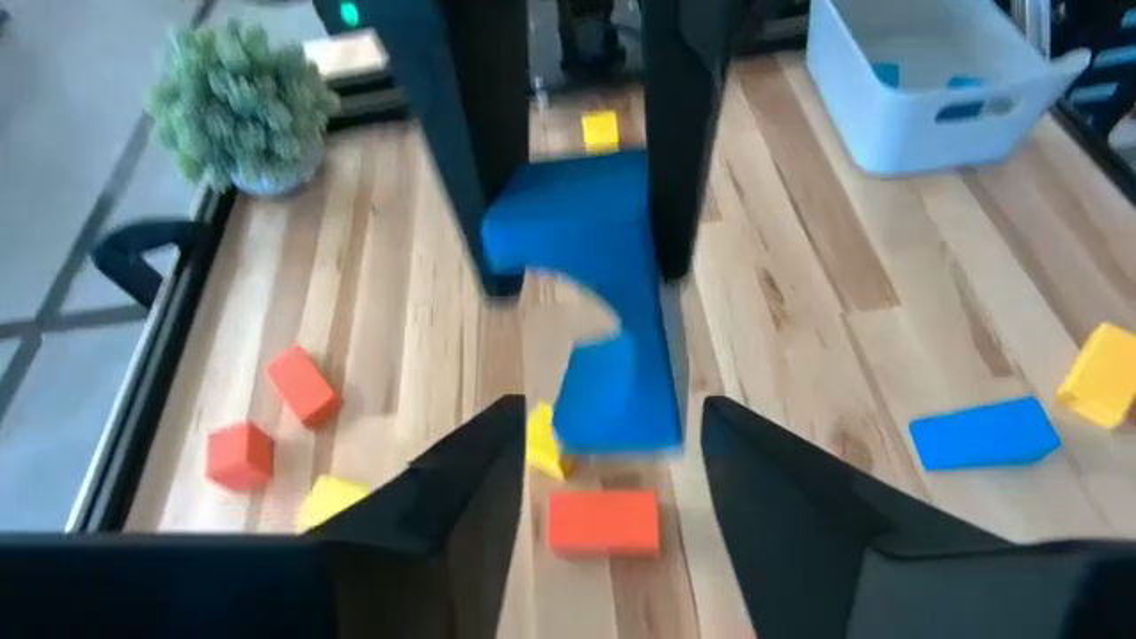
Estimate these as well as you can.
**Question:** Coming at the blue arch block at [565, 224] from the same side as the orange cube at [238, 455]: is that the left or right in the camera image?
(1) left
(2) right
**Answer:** 1

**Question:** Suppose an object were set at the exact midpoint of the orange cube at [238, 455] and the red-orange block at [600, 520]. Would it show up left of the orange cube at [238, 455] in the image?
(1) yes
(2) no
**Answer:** 2

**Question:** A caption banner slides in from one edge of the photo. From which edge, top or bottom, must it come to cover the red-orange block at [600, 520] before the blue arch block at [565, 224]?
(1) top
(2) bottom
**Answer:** 2

